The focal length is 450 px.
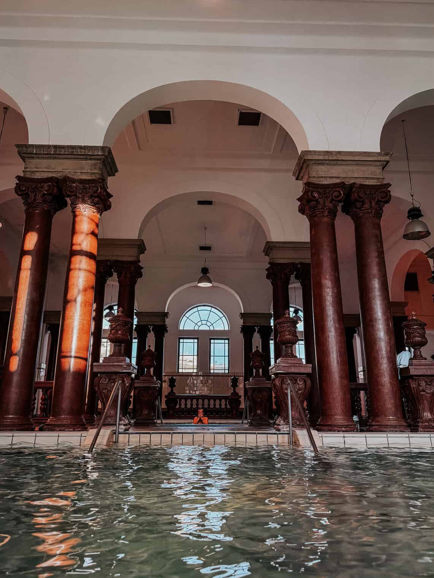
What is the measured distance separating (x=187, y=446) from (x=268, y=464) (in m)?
2.07

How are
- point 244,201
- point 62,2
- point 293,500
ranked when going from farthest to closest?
point 244,201 → point 62,2 → point 293,500

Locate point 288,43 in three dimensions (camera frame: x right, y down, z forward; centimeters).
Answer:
(122, -419, 771)

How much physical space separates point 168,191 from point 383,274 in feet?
19.9

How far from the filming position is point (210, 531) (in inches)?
74.0

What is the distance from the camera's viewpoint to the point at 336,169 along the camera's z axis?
734cm

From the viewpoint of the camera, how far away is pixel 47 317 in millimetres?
16699

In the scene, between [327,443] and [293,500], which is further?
[327,443]

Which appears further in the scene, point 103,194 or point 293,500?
point 103,194

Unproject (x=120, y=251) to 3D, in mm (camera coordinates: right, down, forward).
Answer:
(-2290, -898, 10813)

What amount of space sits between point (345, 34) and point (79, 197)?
5.26 metres

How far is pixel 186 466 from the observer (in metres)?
3.83

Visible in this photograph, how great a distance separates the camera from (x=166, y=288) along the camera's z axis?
17.3 metres

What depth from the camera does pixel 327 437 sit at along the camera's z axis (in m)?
6.03

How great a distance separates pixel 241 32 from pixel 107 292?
1677 cm

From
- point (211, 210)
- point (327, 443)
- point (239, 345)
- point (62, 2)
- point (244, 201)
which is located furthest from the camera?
point (239, 345)

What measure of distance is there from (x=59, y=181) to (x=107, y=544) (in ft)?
20.8

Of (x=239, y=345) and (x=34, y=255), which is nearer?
(x=34, y=255)

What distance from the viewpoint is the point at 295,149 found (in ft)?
35.7

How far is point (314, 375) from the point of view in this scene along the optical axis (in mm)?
9556

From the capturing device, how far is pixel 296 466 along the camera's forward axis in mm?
3814

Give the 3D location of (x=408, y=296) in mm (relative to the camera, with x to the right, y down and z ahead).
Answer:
(8558, 355, 20323)

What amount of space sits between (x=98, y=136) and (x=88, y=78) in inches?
43.6
